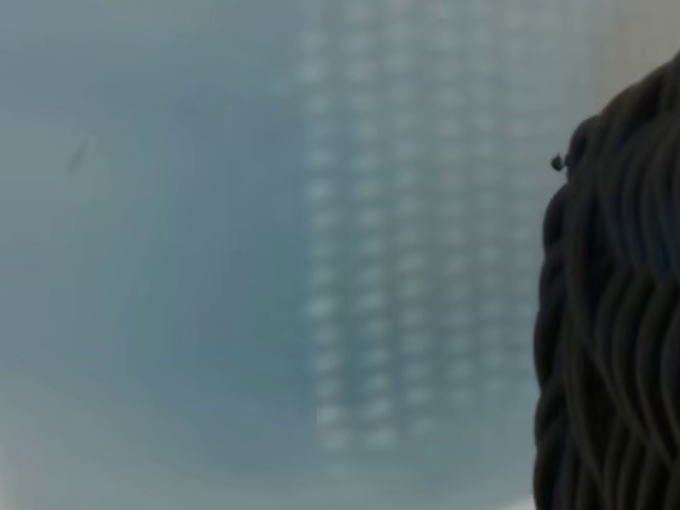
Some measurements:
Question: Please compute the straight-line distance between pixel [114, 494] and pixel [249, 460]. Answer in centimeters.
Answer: About 3.5 cm apart.

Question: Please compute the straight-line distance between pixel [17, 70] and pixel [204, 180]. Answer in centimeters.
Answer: About 4.6 cm apart.

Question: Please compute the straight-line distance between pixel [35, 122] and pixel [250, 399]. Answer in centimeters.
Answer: About 8.2 cm apart.

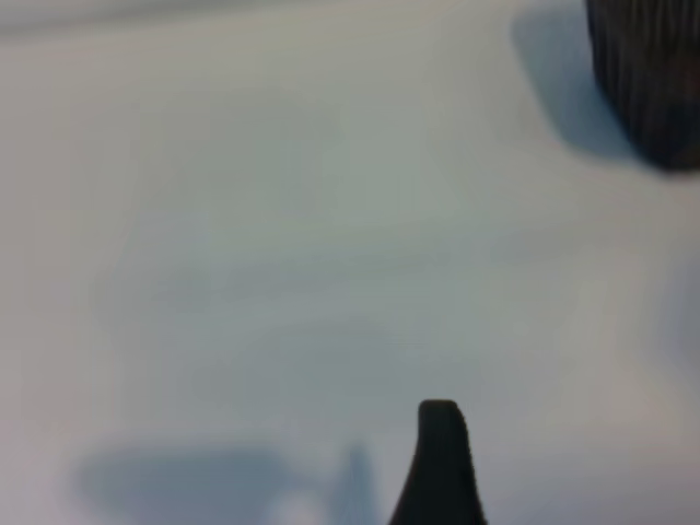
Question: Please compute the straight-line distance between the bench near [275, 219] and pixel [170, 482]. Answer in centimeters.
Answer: About 19.2 cm apart.

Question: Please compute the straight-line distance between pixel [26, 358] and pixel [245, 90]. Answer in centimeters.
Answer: About 28.4 cm apart.

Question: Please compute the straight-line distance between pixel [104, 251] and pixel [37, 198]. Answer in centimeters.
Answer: About 8.4 cm apart.

